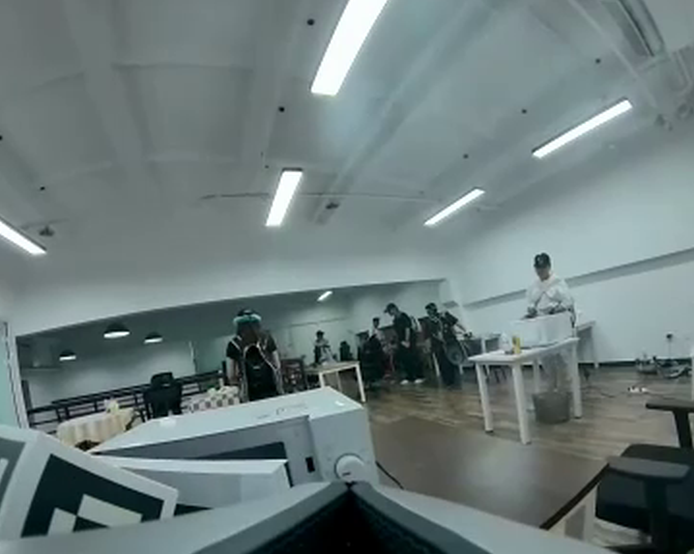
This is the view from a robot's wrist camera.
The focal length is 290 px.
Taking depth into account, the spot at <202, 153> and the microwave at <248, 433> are three hundred ninety-two centimetres apart.
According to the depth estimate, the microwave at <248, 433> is thirty-three centimetres from the camera.
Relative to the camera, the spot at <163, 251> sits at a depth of four hundred thirty-one centimetres.
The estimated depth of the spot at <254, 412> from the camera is forty-five centimetres.
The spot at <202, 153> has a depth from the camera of three hundred forty-three centimetres.
